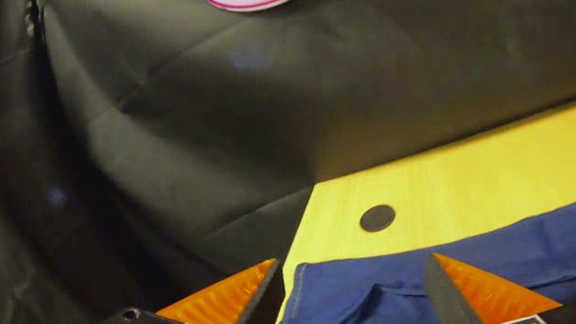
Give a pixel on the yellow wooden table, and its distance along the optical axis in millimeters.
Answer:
(517, 171), 314 millimeters

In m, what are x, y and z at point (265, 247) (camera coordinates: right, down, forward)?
(-0.060, 0.231, 0.681)

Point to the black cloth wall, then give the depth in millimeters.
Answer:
(351, 69), 403 millimeters

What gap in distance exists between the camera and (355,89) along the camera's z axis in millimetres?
423

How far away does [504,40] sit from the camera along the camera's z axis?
1.000 feet

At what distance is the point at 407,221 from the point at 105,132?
24.33 inches

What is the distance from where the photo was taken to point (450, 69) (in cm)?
36.3

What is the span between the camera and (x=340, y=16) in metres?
0.353

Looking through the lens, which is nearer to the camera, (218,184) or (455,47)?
(455,47)

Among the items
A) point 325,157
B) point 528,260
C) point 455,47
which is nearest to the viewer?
point 528,260

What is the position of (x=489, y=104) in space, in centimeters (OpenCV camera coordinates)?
(31.7, -10.2, 38.1)

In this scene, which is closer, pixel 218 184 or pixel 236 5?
pixel 236 5

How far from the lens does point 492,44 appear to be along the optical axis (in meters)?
0.316

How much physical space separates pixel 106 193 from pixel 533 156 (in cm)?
81.7

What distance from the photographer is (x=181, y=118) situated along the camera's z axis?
0.513m

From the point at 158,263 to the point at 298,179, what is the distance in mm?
366

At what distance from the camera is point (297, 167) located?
21.33 inches

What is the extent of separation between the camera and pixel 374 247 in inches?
14.67

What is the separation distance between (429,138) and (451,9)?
0.244 m
